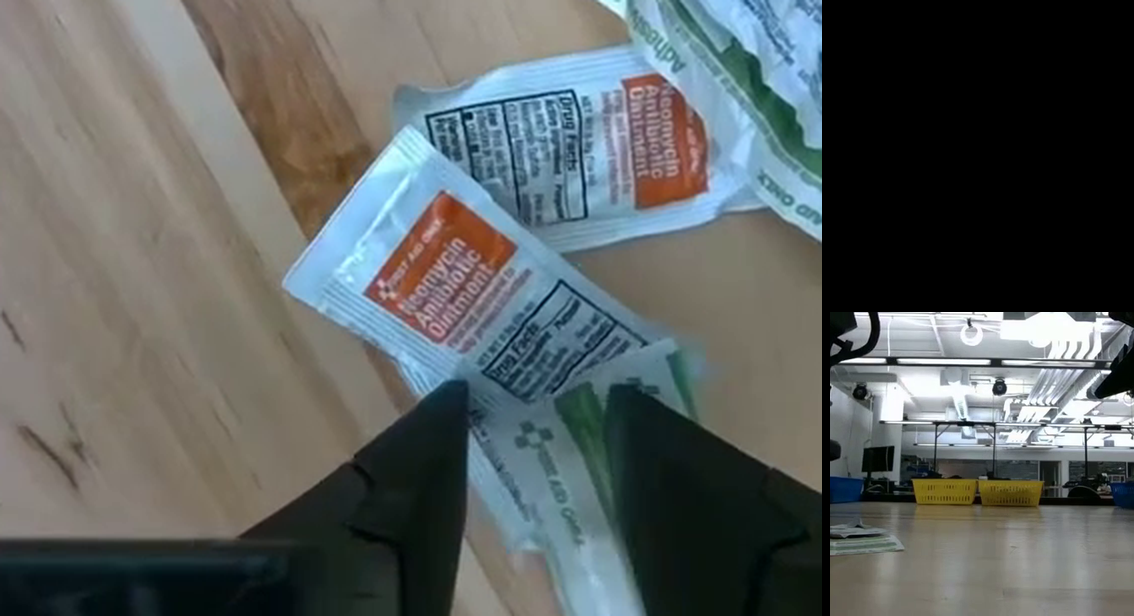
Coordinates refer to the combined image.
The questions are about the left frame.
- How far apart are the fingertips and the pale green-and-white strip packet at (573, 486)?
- 1.2 cm
